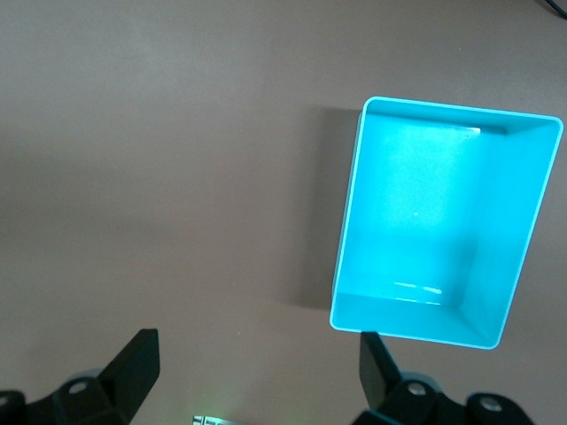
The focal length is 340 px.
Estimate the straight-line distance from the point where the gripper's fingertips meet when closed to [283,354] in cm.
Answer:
49.8

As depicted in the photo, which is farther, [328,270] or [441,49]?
[328,270]

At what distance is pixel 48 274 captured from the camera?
2.017ft

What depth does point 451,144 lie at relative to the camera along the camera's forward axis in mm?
517

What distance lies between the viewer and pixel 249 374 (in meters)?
0.636

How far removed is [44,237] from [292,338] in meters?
0.474

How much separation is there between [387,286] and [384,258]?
51mm

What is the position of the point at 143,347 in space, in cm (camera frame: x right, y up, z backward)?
(-5.6, -5.3, -13.4)

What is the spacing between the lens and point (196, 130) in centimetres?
53.8

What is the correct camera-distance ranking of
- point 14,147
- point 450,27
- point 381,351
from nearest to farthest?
point 381,351 < point 450,27 < point 14,147

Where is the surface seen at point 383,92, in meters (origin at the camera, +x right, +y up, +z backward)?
(0.145, 0.181, -0.508)

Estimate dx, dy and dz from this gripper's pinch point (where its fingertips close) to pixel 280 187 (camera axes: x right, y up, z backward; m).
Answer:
(0.002, 0.102, -0.387)

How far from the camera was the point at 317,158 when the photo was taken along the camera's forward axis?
0.537 metres

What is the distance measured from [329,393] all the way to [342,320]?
8.92 inches

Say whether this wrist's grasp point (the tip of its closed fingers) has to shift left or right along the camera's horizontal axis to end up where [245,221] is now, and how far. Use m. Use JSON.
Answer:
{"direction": "left", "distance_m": 0.055}

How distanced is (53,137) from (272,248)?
0.402 m

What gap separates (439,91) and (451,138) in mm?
72

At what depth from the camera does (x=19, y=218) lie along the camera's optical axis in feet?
1.945

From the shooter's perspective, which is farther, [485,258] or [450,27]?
[485,258]

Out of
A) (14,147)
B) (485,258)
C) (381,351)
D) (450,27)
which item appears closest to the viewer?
(381,351)

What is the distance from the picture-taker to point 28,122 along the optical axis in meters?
0.553

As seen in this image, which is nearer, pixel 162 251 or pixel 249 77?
pixel 249 77

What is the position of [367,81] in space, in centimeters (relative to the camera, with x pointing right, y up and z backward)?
(12.1, 19.6, -50.6)

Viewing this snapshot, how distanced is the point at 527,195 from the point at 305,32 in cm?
37.9

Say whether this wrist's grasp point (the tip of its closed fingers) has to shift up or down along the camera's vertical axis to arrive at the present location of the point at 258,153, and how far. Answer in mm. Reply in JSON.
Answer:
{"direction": "up", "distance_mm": 155}

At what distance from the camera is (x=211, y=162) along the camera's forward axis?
54.9cm

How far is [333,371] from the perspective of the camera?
622 mm
